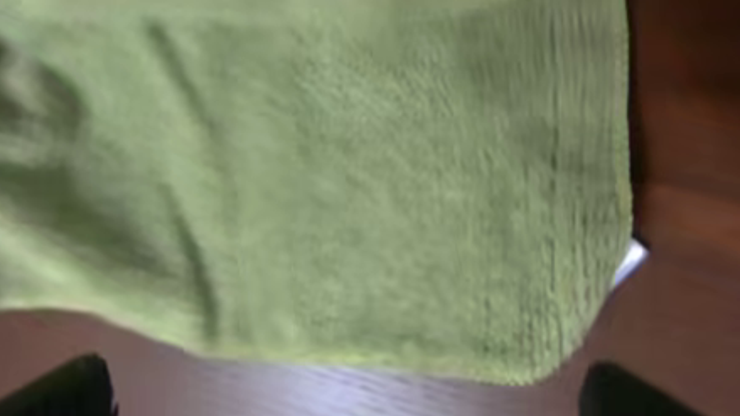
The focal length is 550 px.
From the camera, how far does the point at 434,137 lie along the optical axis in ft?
0.586

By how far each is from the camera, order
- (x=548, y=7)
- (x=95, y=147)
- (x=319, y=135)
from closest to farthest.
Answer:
(x=548, y=7), (x=319, y=135), (x=95, y=147)

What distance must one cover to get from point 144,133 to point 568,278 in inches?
6.55

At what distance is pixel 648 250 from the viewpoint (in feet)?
0.536

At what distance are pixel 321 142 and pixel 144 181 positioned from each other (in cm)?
8.1

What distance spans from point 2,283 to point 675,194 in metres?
0.261

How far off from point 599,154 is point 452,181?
0.144ft

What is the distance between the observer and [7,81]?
225mm

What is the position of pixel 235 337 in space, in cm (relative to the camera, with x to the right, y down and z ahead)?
(-5.4, 5.1, 21.5)

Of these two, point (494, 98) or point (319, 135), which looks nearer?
point (494, 98)

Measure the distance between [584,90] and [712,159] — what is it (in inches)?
1.53

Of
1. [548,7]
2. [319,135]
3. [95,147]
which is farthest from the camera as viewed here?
[95,147]

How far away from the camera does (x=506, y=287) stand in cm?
17.8

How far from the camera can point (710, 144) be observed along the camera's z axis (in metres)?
0.154

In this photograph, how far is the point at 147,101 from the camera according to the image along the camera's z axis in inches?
8.36

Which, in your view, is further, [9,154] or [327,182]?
[9,154]

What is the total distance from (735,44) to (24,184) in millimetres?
259

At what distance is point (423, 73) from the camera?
17.7 cm

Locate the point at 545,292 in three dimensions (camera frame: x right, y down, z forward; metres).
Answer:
(0.054, 0.026, 0.174)

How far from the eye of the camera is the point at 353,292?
19.6 centimetres

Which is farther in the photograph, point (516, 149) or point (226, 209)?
point (226, 209)

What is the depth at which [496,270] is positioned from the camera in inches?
7.01

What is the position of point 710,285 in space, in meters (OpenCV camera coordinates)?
(0.096, 0.022, 0.160)
